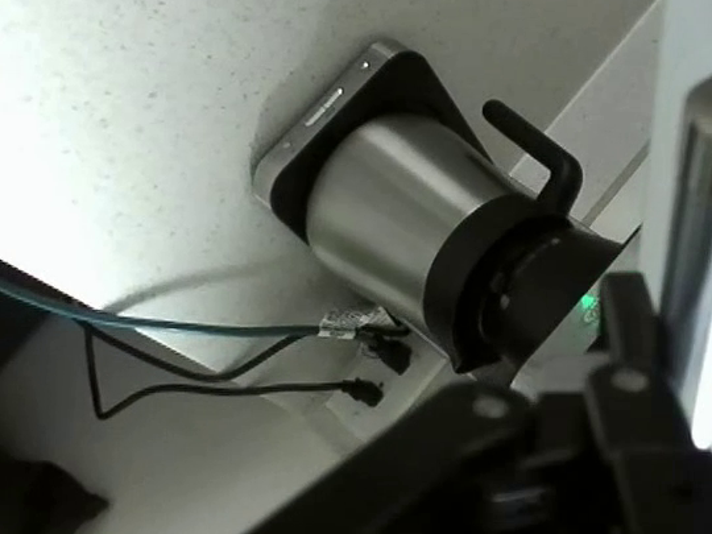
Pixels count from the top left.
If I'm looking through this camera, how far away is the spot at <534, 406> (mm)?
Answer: 123
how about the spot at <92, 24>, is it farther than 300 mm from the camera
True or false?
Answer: true
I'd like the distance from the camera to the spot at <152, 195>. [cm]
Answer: 73.2
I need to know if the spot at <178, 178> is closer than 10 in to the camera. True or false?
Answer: false
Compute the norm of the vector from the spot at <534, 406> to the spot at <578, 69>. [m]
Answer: 0.884
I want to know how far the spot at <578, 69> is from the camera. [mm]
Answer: 955
